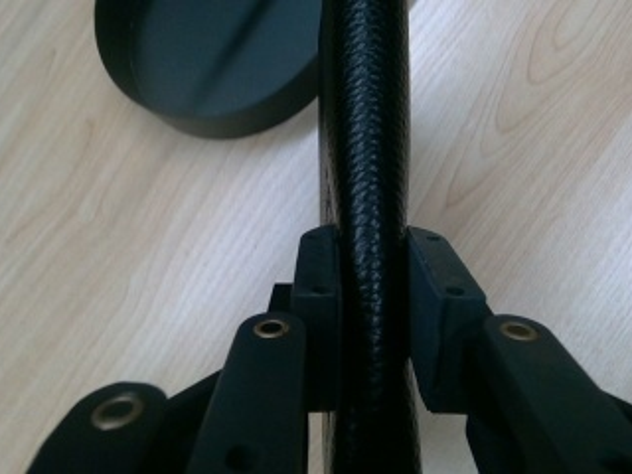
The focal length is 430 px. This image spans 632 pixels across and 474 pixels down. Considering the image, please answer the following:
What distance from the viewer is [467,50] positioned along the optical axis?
224mm

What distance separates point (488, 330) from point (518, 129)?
0.174m

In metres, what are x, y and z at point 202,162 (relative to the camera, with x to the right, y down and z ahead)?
(-0.067, -0.044, 0.255)

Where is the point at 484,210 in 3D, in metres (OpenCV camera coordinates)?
(0.084, -0.013, 0.211)

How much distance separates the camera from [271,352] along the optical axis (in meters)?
0.066

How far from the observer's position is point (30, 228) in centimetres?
28.1

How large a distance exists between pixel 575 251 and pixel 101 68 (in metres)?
0.304

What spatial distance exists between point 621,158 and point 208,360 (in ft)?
0.763

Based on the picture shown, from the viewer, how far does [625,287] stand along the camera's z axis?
190 millimetres

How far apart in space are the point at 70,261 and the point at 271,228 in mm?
134

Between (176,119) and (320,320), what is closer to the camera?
(320,320)

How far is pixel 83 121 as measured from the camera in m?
0.283

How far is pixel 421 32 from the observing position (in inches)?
9.14

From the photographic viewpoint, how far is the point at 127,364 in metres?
0.249

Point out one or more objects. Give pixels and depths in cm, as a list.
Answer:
- case [364, 149]: 9.7 cm

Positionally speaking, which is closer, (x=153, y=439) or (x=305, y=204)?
(x=153, y=439)

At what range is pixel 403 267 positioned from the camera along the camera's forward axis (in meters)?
0.096

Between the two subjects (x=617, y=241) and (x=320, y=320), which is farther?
(x=617, y=241)
